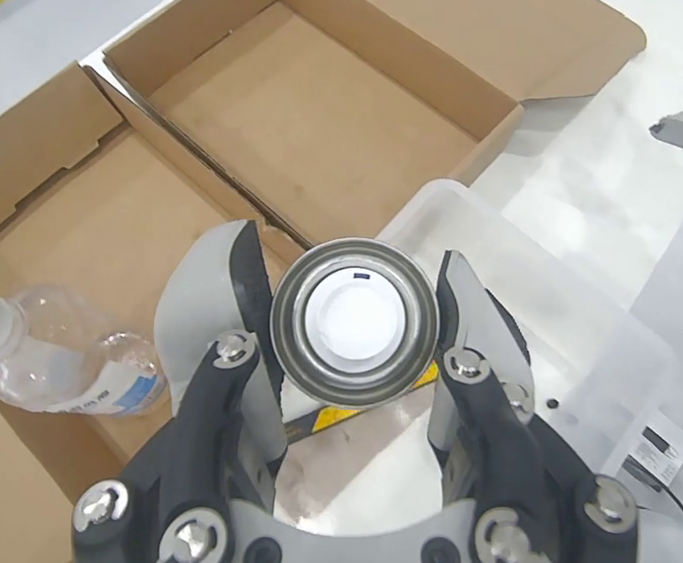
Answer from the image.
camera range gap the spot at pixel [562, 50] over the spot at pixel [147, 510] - 13.3in.
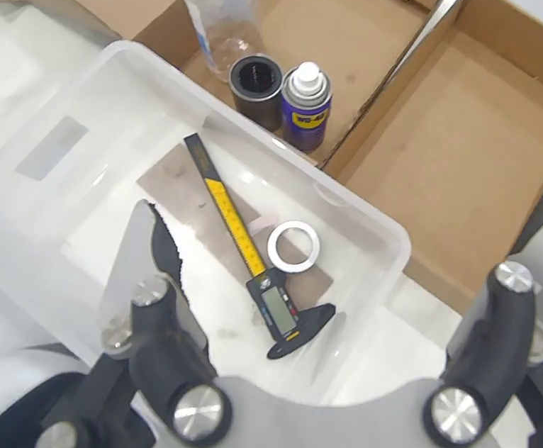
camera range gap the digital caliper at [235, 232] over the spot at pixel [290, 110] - 2.3in.
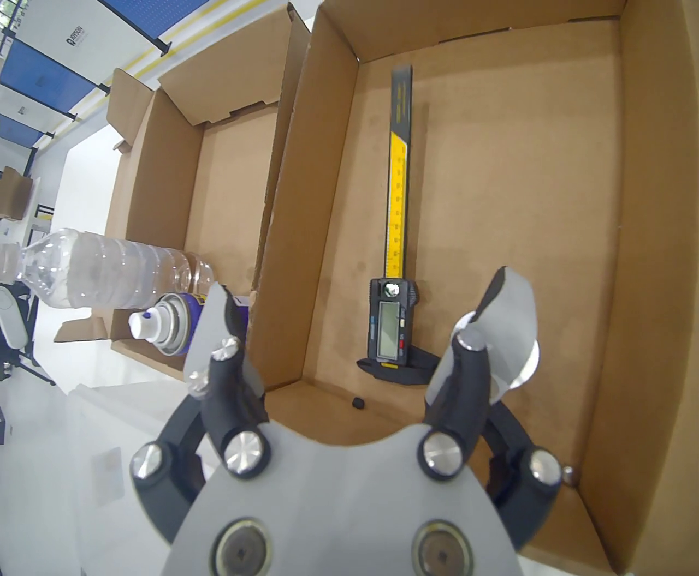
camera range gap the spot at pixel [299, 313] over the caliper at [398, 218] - 1.1in.
